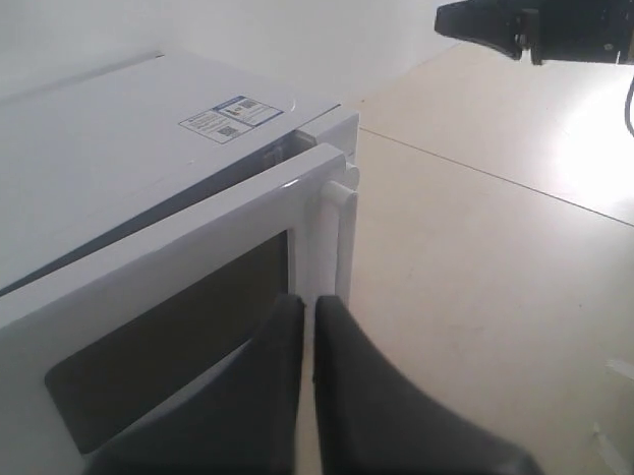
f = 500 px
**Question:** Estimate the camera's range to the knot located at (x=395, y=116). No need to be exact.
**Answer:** knot not visible

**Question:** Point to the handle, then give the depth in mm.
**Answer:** (x=345, y=236), 458 mm

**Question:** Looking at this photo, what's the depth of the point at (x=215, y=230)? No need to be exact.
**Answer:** about 384 mm

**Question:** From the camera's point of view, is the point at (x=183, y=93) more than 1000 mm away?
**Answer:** nope

